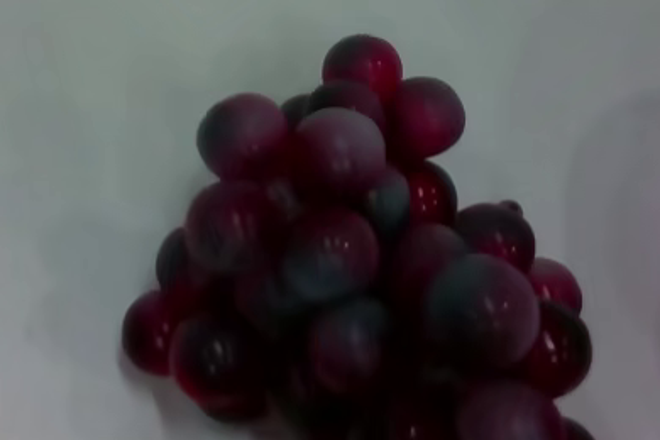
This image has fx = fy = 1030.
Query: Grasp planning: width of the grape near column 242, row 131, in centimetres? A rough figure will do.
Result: 2 centimetres.
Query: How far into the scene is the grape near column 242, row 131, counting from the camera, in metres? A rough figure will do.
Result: 0.20 metres.
